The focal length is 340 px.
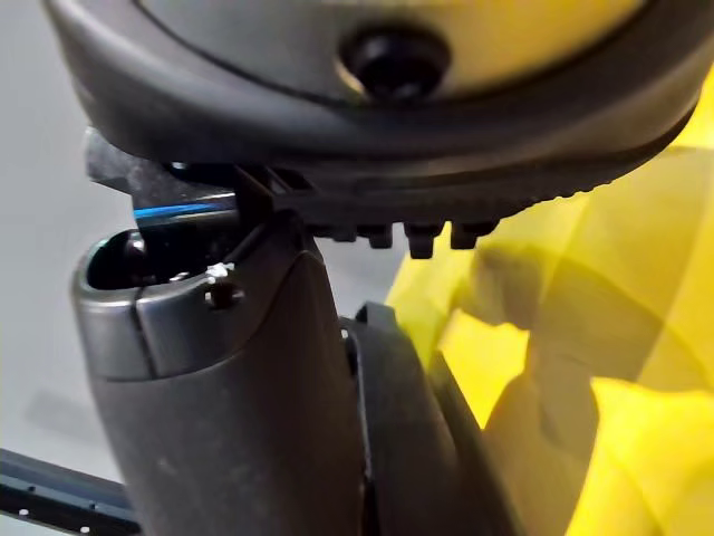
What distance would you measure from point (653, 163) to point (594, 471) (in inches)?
3.64

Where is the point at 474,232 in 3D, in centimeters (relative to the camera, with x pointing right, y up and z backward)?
(3.3, 1.2, -10.0)

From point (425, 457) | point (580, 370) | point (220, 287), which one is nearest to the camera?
point (220, 287)

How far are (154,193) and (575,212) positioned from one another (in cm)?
12.6

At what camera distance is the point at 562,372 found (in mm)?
104

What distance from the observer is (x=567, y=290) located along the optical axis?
113 millimetres

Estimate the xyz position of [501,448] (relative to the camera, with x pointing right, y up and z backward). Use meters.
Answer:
(0.045, -0.058, -0.111)

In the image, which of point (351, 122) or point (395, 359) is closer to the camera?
point (351, 122)

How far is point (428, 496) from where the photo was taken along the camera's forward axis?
6.6 centimetres

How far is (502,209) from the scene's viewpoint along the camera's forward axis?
0.084 meters

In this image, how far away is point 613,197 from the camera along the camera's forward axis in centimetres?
11.0

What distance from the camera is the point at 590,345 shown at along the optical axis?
0.101 metres

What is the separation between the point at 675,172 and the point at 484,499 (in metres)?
0.106

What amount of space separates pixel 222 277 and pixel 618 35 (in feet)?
0.211

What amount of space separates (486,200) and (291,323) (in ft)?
0.167

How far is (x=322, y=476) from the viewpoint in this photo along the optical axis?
0.064 m

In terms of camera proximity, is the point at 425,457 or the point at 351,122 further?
the point at 425,457

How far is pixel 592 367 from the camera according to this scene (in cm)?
9.8

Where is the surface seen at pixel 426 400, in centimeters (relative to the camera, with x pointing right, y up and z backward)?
(1.6, -3.2, -8.5)

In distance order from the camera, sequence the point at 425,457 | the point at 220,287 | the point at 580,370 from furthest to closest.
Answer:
the point at 580,370 > the point at 425,457 > the point at 220,287

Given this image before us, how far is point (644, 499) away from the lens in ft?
0.262

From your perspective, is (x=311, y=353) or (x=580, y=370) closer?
(x=311, y=353)

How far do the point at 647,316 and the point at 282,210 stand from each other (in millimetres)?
103
